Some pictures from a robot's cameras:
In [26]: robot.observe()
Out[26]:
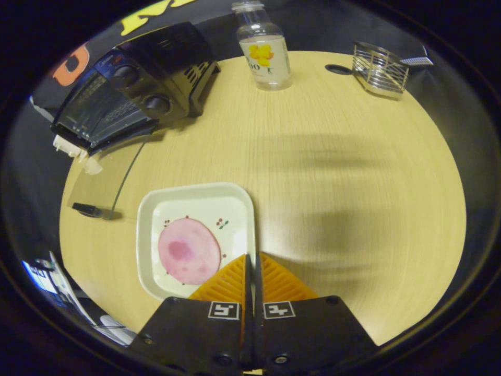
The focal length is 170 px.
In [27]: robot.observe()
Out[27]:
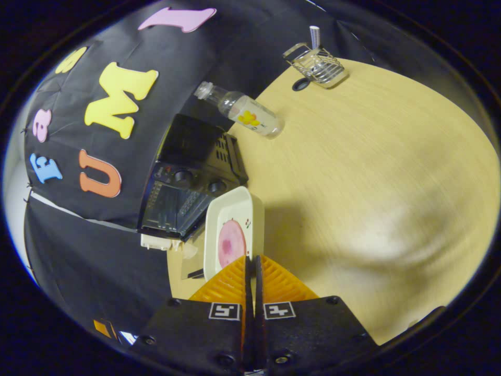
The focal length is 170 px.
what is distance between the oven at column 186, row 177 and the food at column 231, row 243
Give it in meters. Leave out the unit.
0.16

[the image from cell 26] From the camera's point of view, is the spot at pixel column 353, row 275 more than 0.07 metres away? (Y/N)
Y.

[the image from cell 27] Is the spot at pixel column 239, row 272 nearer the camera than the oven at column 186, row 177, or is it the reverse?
spot at pixel column 239, row 272

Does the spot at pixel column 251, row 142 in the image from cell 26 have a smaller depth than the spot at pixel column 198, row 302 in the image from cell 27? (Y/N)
N.

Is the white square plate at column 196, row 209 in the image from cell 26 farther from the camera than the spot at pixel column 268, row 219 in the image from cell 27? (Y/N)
N.

